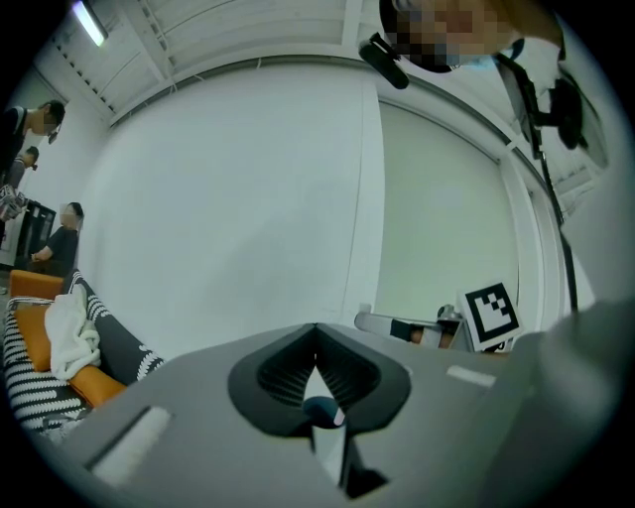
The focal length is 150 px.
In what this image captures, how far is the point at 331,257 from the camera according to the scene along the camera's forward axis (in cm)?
45.1

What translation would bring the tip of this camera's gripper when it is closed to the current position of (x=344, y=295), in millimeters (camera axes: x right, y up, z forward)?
(73, -74, 321)

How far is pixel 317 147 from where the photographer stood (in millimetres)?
531

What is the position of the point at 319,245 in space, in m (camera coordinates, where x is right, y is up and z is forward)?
(0.008, 0.021, 0.456)

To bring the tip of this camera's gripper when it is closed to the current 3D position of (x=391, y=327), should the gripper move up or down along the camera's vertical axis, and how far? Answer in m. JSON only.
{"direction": "down", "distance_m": 0.034}

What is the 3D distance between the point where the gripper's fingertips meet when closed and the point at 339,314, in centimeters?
34.0

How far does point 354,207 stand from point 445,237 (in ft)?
1.990

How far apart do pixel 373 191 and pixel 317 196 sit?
0.661ft

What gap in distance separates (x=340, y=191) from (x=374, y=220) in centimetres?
15.2

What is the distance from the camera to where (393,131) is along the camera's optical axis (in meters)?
0.785

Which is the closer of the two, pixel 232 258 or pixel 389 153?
pixel 232 258

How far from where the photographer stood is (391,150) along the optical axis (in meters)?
0.752

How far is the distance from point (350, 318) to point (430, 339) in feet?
1.016

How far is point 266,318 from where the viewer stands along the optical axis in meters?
0.408

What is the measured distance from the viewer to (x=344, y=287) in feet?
1.430

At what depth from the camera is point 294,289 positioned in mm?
429

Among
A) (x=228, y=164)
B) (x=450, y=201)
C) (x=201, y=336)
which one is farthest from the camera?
(x=450, y=201)

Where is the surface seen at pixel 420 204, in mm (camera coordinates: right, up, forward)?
(552, 257, 693)

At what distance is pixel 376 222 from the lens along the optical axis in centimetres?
47.6

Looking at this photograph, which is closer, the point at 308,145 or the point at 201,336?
the point at 201,336

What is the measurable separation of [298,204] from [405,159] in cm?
76.8

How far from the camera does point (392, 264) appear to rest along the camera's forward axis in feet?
2.101

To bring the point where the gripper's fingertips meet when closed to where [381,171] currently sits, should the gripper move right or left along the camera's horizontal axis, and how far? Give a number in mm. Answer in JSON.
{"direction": "right", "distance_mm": 241}

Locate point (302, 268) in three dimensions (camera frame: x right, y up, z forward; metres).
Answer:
(-0.046, -0.047, 0.441)

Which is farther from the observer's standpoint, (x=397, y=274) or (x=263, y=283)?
(x=397, y=274)

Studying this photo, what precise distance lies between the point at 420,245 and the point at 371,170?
43.7cm

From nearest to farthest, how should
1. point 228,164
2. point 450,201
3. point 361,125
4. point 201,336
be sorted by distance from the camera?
point 201,336 → point 228,164 → point 361,125 → point 450,201
